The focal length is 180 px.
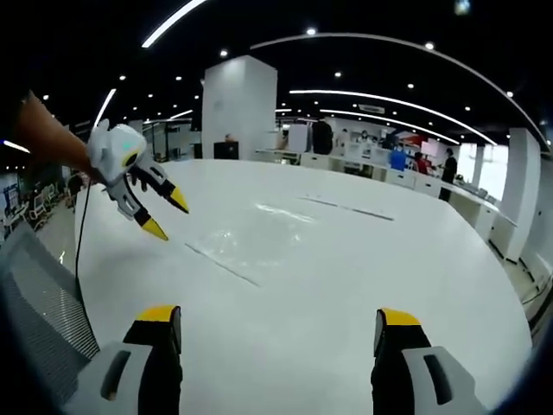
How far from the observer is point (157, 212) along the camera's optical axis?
16.47 inches

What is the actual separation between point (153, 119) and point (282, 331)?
5938 millimetres

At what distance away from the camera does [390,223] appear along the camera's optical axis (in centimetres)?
42.6

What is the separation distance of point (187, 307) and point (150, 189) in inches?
25.10

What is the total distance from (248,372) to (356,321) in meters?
0.13

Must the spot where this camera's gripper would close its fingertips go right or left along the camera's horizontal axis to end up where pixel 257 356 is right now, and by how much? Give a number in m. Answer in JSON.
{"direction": "left", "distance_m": 0.029}

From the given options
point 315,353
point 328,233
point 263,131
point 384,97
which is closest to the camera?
point 315,353

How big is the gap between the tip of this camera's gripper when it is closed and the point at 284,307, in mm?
85

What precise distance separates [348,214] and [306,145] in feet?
6.14

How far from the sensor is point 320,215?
1.461 feet

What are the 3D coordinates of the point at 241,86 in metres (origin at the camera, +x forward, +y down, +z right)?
(1.892, -1.731, -0.463)

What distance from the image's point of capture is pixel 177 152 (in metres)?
4.57

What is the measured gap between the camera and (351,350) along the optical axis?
140mm

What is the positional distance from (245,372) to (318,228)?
0.31 metres

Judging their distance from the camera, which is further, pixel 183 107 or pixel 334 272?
pixel 183 107

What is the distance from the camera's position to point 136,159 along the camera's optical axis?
191 millimetres

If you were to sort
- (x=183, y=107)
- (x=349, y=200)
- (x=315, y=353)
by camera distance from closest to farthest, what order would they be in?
(x=315, y=353)
(x=349, y=200)
(x=183, y=107)

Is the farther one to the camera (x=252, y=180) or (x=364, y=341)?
(x=252, y=180)

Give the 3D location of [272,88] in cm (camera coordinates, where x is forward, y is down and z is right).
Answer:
(231.4, -201.8, -6.9)

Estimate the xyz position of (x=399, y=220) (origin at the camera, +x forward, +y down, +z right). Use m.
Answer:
(0.451, 0.004, 0.360)

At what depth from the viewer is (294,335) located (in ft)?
0.53

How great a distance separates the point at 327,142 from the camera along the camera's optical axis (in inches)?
83.28

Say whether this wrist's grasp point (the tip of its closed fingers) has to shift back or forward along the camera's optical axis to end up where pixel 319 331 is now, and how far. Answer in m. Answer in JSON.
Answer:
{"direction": "forward", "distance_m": 0.038}

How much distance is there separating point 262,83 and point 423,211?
102.63 inches

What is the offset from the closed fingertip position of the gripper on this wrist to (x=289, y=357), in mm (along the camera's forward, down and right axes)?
(10, 77, 1)

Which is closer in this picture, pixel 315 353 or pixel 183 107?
pixel 315 353

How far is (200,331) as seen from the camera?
0.505ft
